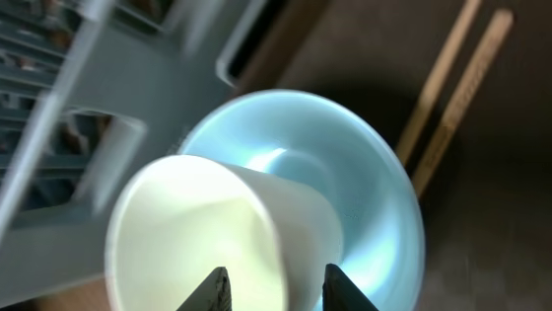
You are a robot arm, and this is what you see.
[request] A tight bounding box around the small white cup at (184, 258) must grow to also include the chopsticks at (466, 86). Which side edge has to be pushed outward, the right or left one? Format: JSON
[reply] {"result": "right"}
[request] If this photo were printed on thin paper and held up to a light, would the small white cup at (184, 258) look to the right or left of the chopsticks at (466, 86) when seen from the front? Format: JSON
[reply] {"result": "left"}
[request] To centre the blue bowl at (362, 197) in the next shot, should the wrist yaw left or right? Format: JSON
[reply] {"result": "right"}
